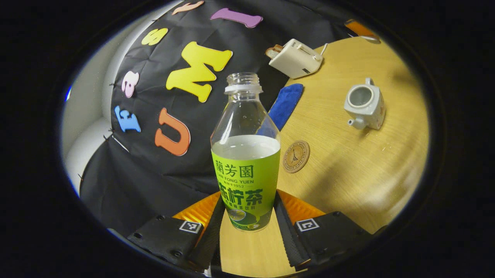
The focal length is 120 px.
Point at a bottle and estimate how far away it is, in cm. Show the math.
Location: (244, 140)
Edge pixels: (211, 151), (279, 151)
Size in pixels = 279 − 211 = 68 px
Actual size ≈ 5.2 cm
Distance = focal length × actual size ÷ size in pixels = 120 × 5.2 ÷ 68 = 9.2 cm
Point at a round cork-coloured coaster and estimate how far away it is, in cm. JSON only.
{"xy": [296, 156], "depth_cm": 28.1}
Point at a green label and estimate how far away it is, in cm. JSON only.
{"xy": [246, 177], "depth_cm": 8.7}
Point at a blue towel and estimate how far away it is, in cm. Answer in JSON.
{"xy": [291, 92], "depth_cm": 43.0}
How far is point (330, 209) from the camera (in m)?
0.136
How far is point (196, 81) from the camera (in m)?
0.506
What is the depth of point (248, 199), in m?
0.095
